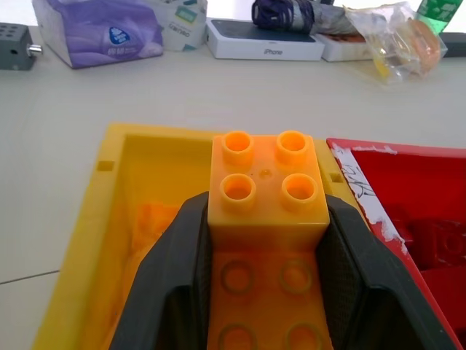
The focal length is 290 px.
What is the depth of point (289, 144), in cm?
8.9
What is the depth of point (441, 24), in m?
0.503
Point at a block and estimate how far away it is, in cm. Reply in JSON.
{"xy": [267, 205], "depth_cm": 7.8}
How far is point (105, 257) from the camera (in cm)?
10.7
